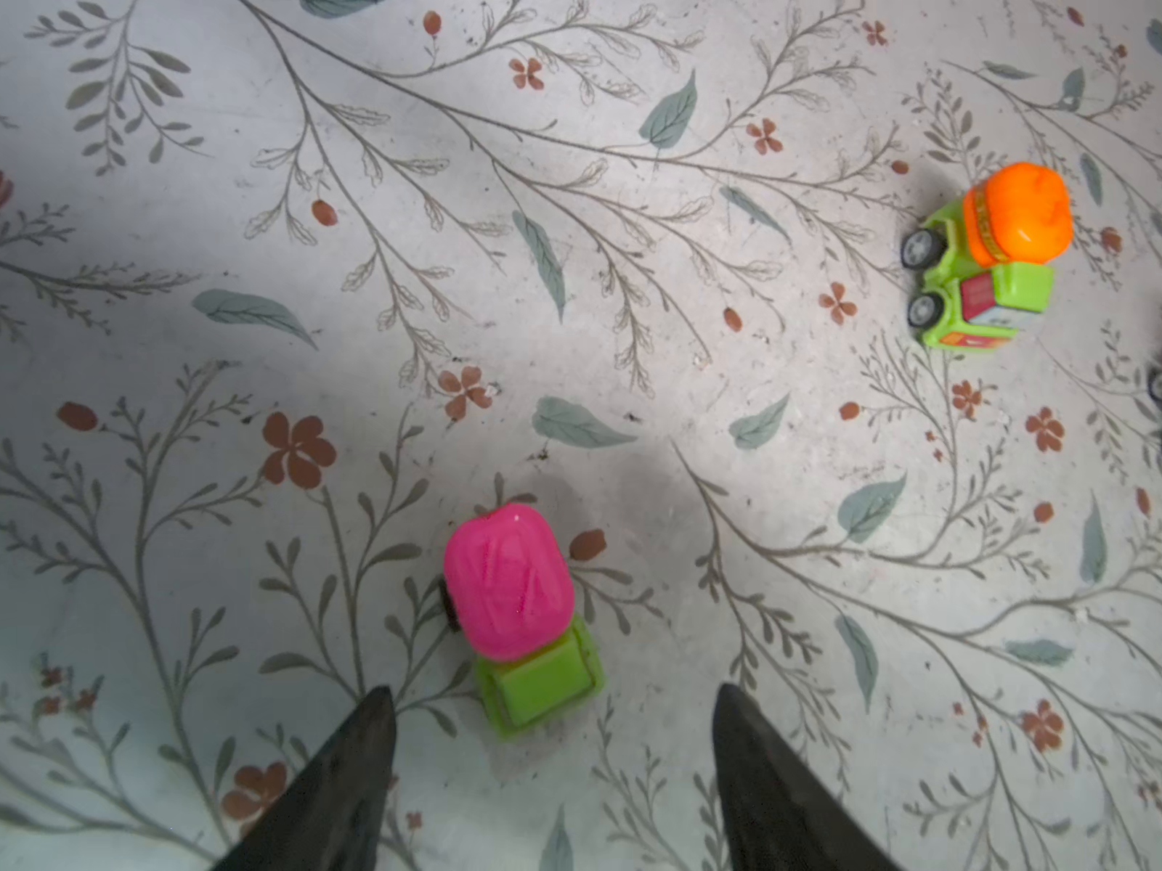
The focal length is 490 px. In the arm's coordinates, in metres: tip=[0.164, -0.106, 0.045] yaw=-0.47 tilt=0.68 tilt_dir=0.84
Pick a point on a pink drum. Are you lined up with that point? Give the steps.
Pink drum: pixel (517, 604)
Spot straight below the gripper: (538, 701)
Offset right in the image ≈ -0.005 m
Offset up in the image ≈ 0.019 m
Image right, in the arm's axes = (cos(yaw), sin(yaw)) = (cos(-0.47), sin(-0.47)) = (0.892, -0.453)
Image up, in the arm's axes = (-sin(yaw), cos(yaw)) = (0.453, 0.892)
Move = offset right * image right + offset up * image up = -0.005 * (0.892, -0.453) + 0.019 * (0.453, 0.892) = (0.004, 0.019) m
Target = tip + move = (0.164, -0.106) + (0.004, 0.019) = (0.168, -0.087) m
Length of the move = sqrt(0.004^2 + 0.019^2) = 0.019 m
Lined up (within 0.02 m)? 0.019 < 0.02, so yes
